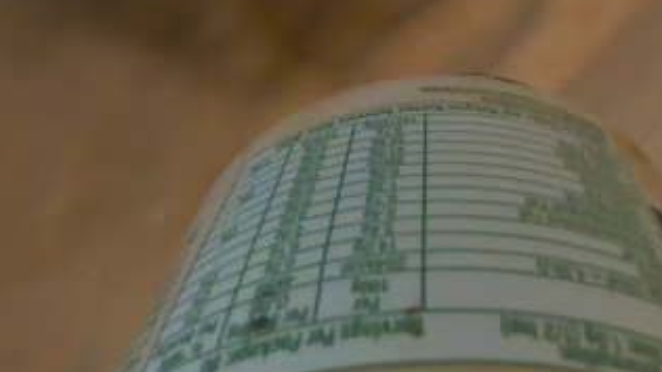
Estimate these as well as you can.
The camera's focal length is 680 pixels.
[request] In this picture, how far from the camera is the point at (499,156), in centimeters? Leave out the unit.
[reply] 7.4
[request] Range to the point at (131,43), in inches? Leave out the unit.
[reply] 6.7
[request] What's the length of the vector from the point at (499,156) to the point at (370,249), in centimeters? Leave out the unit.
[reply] 2.0
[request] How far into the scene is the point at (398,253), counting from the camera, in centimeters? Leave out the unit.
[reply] 6.2
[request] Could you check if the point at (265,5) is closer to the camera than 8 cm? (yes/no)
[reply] No.
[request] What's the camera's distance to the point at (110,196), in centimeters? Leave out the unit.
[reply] 17.6
